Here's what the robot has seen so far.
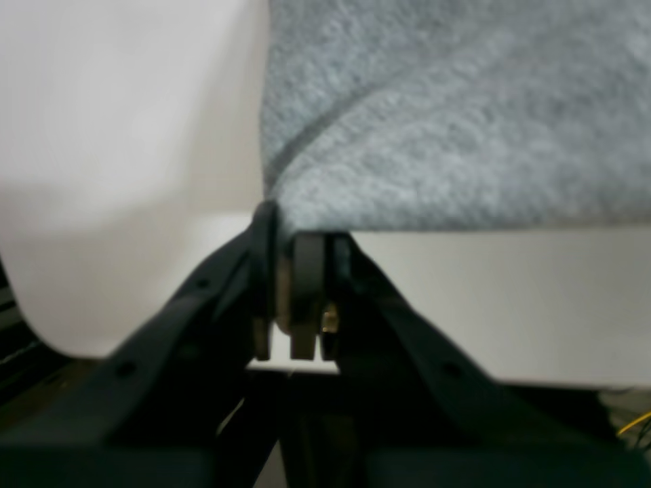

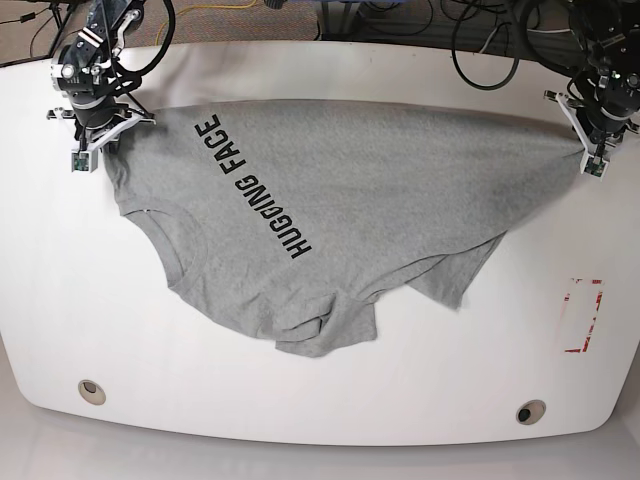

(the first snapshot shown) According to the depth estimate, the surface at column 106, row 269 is 24 cm from the camera.
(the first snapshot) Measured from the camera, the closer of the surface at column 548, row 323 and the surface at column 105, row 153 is the surface at column 548, row 323.
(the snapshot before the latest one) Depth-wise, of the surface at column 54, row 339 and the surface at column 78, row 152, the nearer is the surface at column 78, row 152.
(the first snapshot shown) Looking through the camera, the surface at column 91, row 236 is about 23 cm away.
